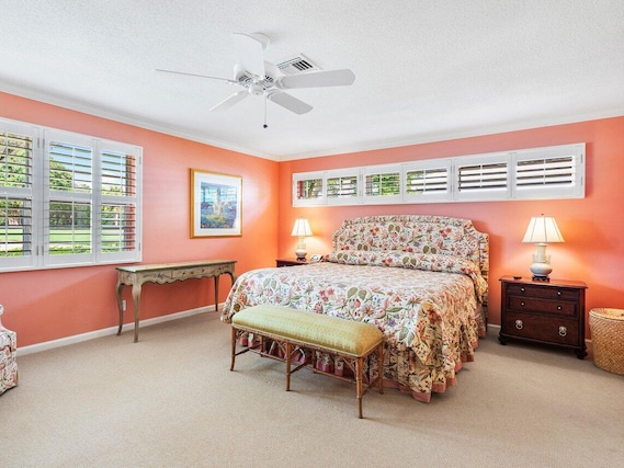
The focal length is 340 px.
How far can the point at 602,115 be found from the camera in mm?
3839

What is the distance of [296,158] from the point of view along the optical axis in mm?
6153

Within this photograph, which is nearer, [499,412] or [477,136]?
[499,412]

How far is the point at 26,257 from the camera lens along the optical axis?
323 cm

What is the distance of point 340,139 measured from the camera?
17.0 feet

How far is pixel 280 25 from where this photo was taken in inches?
87.4

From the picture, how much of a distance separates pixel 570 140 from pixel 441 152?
54.7 inches

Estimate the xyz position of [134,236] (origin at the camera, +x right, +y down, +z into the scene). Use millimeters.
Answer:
(-2215, 27, 4146)

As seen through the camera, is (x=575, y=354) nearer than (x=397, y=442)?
No

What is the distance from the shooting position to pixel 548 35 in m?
2.37

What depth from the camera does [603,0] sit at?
203cm

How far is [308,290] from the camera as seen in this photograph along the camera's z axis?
314 cm

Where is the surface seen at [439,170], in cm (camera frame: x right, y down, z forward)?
(174, -88, 478)

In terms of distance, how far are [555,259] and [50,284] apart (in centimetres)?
557

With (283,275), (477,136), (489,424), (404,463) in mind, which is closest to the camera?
(404,463)

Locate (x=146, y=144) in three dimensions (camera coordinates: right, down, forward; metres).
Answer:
(-2.12, -1.15, 4.27)

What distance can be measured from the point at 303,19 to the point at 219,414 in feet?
8.83

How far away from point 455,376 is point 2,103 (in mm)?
4809

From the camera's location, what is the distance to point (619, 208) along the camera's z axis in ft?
12.4

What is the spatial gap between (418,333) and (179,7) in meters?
2.66

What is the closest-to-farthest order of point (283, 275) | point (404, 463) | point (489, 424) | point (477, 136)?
point (404, 463), point (489, 424), point (283, 275), point (477, 136)

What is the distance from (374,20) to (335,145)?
3309mm

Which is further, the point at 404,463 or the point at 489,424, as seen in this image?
the point at 489,424
